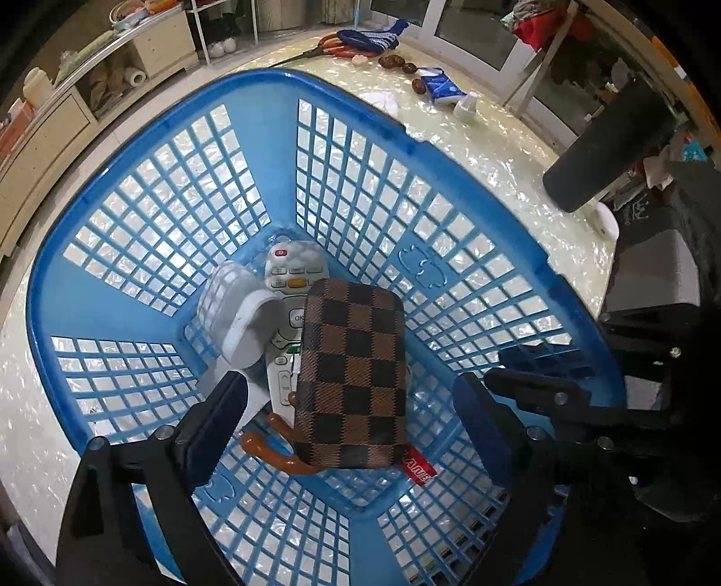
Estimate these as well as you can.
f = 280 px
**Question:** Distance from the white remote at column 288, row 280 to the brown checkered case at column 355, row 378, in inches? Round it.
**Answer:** Approx. 3 in

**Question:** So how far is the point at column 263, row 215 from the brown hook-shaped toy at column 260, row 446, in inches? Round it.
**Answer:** Approx. 6 in

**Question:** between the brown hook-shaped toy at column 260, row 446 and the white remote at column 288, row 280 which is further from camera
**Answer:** The white remote

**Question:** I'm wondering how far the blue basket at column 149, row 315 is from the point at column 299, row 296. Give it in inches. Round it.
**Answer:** Approx. 4 in

